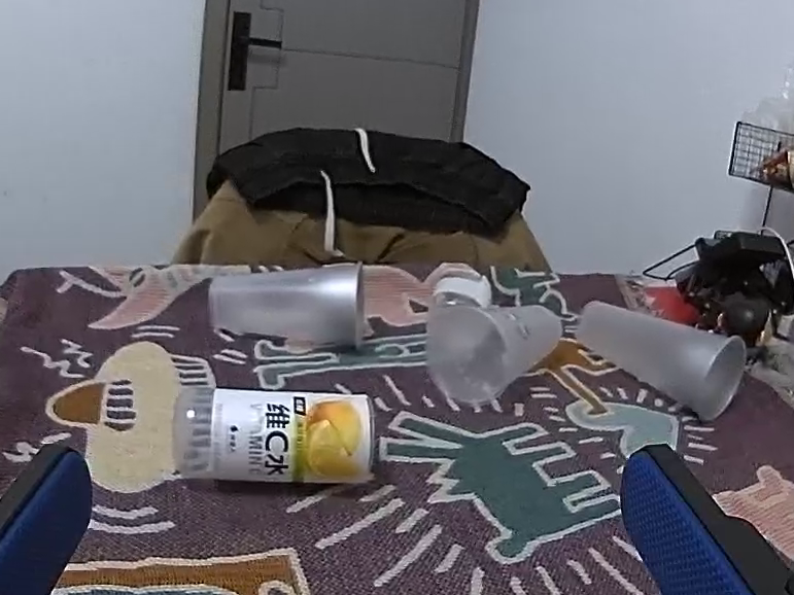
**Please tell me the depth of the orange label seen at (x=277, y=434) as seen from the camera. Measure in millimetres. Tell me briefly.**
Somewhere near 393 mm.

**Would the orange label seen at (x=277, y=434) make it through a 30 mm-wide passage?**
Nope.

**wondering how long the orange label seen at (x=277, y=434) is
Measure in millimetres. Tell me briefly.**
Best guess, 103 mm.

